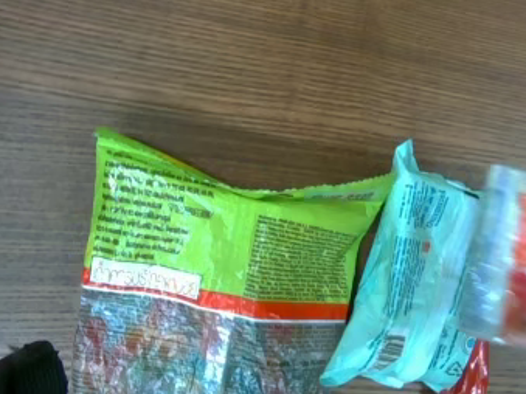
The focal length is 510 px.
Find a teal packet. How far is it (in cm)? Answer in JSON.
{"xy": [404, 345], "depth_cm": 24.8}
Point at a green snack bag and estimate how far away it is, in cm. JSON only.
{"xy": [218, 273], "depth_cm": 23.0}
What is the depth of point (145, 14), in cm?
24.4
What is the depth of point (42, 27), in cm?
23.2
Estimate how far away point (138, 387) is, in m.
0.231
